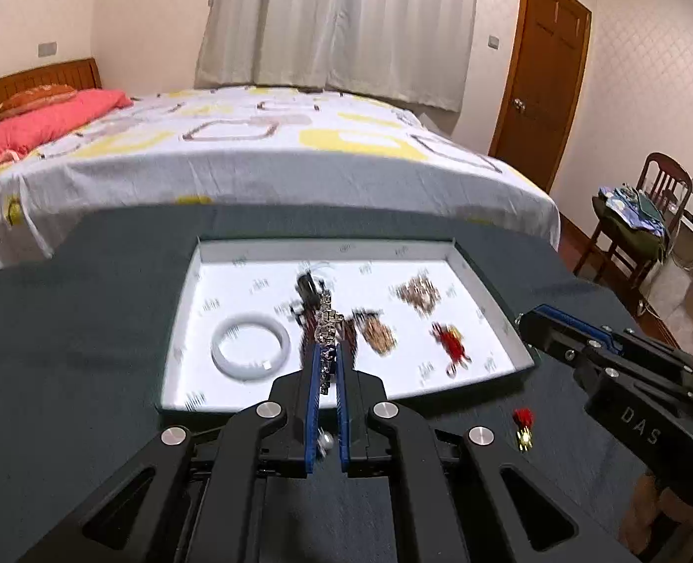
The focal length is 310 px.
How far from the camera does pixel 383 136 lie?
69.1cm

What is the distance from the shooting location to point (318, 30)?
1304mm

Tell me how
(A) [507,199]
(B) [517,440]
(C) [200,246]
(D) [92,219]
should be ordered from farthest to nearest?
(A) [507,199] → (D) [92,219] → (C) [200,246] → (B) [517,440]

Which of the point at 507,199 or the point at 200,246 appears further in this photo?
the point at 507,199

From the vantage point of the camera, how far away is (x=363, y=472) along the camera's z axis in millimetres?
67

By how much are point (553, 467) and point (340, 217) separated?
1.509ft

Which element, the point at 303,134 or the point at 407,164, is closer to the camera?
the point at 407,164

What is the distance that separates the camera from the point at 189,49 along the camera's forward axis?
4.242 feet

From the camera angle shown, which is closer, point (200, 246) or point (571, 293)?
point (200, 246)

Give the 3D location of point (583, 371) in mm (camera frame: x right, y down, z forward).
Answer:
(100, 38, 96)

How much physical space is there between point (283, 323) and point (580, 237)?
2716 mm

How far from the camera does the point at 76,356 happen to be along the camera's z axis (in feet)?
0.653

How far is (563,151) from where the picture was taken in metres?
2.025

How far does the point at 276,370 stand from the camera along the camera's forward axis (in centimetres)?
24.3

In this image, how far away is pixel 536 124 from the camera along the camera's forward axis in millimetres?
1847

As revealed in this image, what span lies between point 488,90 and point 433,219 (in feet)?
6.159

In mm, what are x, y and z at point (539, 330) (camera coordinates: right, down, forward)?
(101, 26, 136)

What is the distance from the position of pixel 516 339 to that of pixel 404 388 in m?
0.137

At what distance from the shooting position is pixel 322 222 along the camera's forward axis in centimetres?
47.9

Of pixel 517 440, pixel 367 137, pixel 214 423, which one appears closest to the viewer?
pixel 214 423

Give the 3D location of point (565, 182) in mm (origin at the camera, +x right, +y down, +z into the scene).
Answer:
(1977, -863, 2116)

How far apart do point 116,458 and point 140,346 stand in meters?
0.111

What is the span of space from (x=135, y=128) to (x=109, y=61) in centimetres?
148.5
